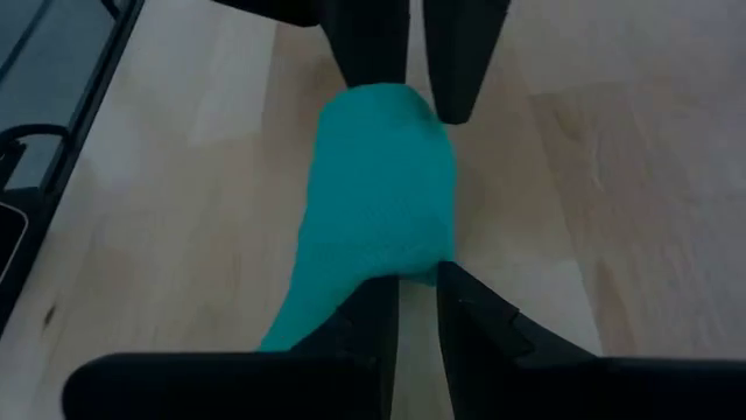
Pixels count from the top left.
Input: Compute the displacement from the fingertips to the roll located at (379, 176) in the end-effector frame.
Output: Left 1.0 cm, then up 2.7 cm, then forward 1.0 cm.
